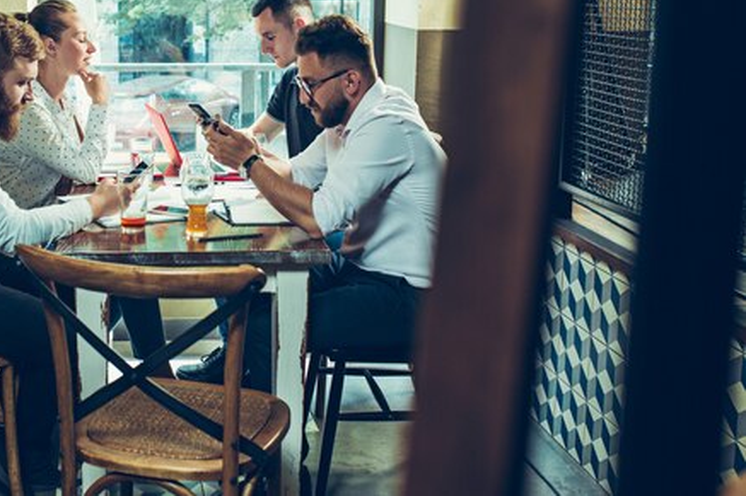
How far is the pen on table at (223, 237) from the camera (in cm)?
290.8
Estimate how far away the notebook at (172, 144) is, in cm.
384.6
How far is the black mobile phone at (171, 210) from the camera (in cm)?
324.6
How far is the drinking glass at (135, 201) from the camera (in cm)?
303.1
